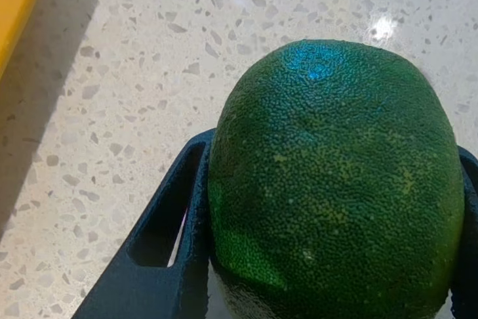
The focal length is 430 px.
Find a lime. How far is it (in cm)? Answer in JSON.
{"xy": [332, 208], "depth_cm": 7.8}
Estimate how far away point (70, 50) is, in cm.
14.5
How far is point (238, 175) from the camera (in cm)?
8.7
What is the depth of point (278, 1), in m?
0.160
